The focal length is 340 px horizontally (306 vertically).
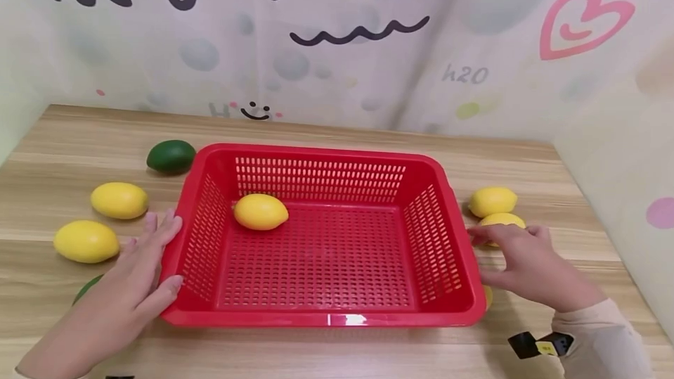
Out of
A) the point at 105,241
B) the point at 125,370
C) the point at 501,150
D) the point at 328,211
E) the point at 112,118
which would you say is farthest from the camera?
the point at 501,150

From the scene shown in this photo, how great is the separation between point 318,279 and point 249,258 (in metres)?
0.104

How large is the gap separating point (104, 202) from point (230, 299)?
0.228m

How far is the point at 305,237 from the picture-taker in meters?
0.500

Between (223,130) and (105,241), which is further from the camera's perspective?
(223,130)

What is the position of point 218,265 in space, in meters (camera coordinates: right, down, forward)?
(-0.161, 0.113, 0.446)

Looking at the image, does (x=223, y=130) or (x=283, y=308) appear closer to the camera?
(x=283, y=308)

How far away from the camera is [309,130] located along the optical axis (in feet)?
2.196

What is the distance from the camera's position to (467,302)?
377mm

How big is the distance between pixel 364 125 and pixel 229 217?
336 millimetres

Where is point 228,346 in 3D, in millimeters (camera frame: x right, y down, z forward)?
(-132, 209, 395)

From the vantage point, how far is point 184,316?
1.304 feet

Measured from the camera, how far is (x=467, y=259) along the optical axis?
401 mm

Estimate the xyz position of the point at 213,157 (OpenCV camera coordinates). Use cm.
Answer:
(-16.7, -4.7, 44.9)

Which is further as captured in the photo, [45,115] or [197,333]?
[45,115]

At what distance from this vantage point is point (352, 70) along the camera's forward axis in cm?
56.0

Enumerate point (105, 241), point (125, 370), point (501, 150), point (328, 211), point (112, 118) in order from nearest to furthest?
1. point (125, 370)
2. point (105, 241)
3. point (328, 211)
4. point (112, 118)
5. point (501, 150)

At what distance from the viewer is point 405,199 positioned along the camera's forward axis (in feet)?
1.780

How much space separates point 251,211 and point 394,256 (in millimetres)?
223

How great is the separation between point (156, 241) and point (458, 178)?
0.505 m

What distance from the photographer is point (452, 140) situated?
0.705 m

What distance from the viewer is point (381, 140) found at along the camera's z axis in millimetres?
681

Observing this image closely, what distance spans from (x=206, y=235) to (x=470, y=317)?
12.99 inches
